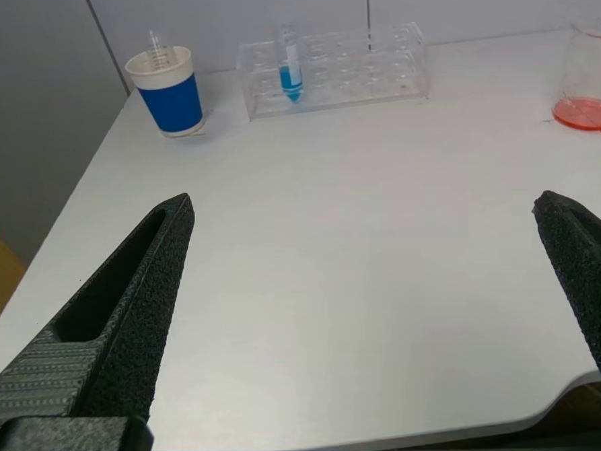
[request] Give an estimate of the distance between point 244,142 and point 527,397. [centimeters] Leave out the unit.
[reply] 40.3
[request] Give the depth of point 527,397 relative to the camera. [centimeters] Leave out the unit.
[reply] 26.4
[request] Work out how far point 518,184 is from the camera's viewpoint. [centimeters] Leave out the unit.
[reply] 40.4
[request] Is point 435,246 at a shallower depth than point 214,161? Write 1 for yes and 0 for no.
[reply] 1
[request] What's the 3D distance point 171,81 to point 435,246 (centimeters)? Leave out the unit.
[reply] 35.5
